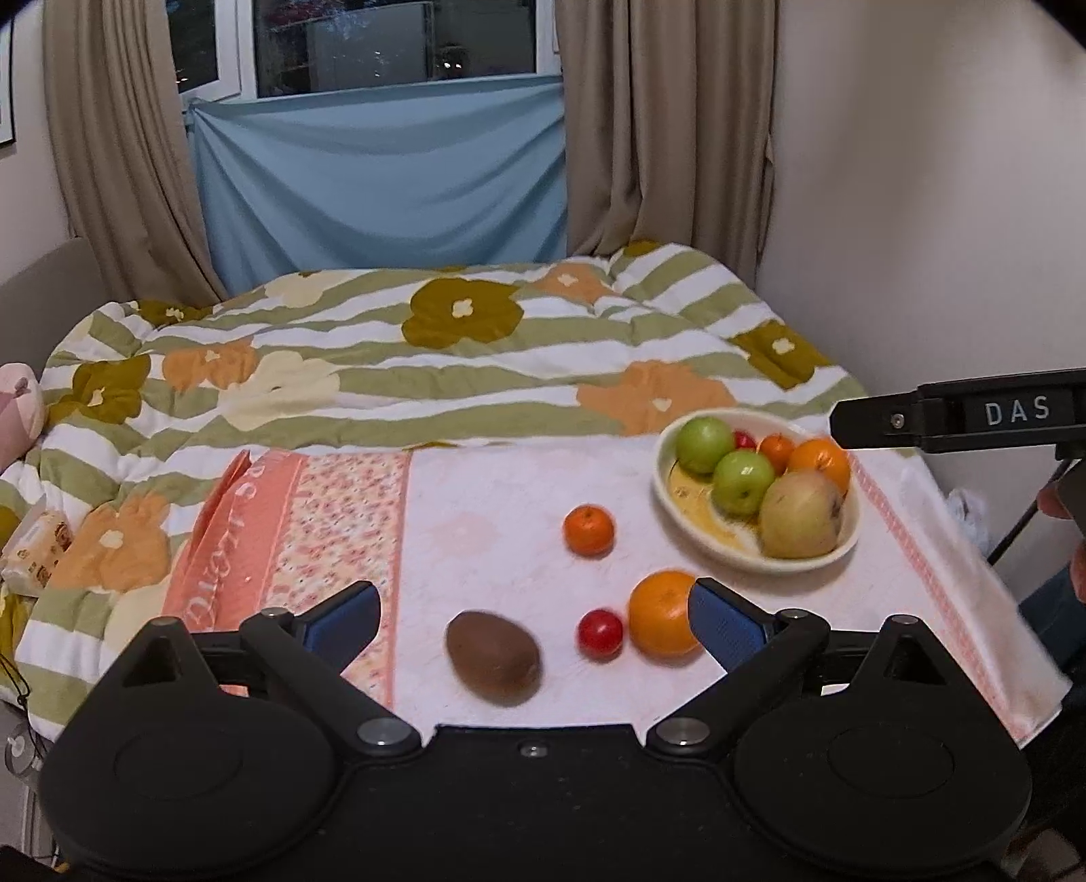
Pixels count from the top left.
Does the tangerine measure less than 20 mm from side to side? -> No
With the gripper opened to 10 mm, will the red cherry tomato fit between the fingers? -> No
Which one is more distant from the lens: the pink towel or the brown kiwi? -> The pink towel sits farther back.
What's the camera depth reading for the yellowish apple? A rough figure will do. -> It's about 327 mm away.
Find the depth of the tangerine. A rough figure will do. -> Approximately 371 mm.
